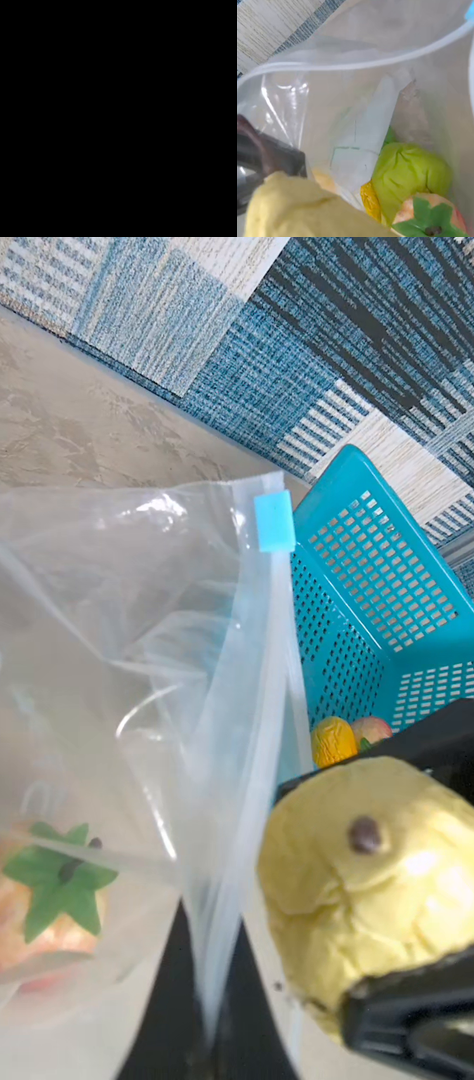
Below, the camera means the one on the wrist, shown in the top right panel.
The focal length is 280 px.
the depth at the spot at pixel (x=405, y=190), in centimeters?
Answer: 22.3
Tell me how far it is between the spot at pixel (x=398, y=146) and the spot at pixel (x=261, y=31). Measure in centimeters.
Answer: 43.0
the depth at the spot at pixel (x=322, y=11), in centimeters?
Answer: 58.1
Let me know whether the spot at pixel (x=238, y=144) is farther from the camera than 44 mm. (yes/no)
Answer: Yes.
